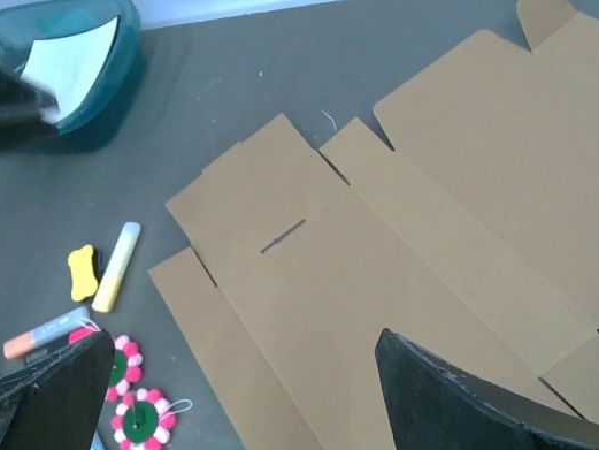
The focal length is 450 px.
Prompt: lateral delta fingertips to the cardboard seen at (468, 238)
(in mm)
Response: 208 millimeters to the right to line up with the cardboard seen at (468, 238).

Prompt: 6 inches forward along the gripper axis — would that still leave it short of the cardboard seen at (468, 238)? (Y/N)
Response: Y

